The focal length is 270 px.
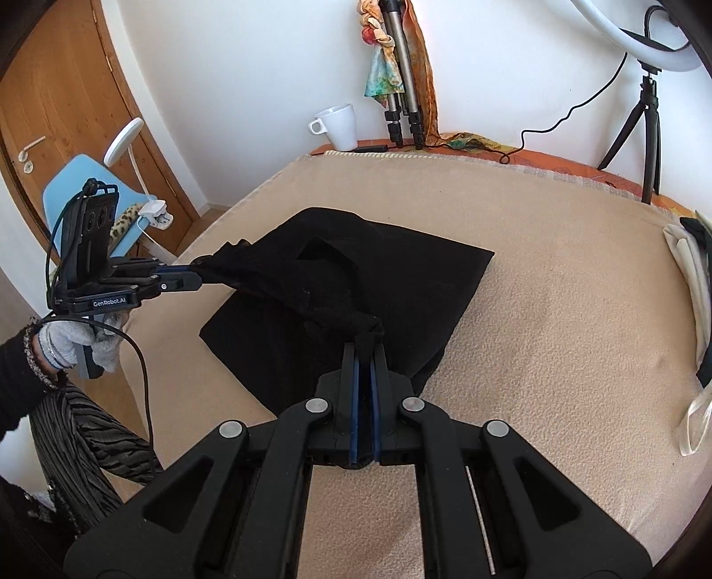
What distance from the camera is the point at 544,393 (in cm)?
14.4

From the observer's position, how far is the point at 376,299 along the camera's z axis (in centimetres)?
21.7

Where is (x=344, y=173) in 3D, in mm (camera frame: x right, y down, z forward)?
(-23, -183, 442)

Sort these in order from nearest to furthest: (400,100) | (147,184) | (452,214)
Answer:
(452,214)
(400,100)
(147,184)

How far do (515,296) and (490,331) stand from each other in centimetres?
4.2

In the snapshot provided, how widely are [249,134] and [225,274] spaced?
816mm

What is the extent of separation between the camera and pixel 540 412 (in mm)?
136

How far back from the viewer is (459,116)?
41.6cm

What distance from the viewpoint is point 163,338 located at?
0.959 ft

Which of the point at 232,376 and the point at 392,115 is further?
the point at 392,115

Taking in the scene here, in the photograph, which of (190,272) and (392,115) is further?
(392,115)

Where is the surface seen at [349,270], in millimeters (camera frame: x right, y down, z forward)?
(-7, -9, 240)

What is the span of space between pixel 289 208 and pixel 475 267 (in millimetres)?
301

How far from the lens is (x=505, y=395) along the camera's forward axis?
15.3 cm

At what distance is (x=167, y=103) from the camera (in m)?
0.945

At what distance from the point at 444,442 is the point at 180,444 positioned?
0.251 metres

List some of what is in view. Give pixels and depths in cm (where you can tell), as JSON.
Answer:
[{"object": "garment", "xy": [423, 276], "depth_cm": 22.7}, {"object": "blue chair", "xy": [76, 187]}]

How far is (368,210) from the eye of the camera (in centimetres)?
34.4
